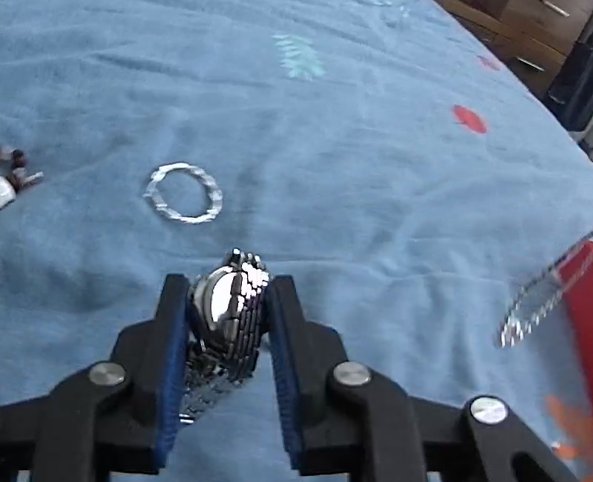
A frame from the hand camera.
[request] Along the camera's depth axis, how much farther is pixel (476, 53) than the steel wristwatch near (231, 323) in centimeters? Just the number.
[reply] 58.6
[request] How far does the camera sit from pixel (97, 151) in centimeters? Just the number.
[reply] 23.2
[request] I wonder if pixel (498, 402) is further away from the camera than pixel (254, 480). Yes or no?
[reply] No
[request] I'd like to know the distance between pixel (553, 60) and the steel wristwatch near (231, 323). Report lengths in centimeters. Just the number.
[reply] 200.8
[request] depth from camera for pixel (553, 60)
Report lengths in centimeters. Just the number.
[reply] 160.3
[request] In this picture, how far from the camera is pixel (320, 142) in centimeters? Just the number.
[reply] 32.0
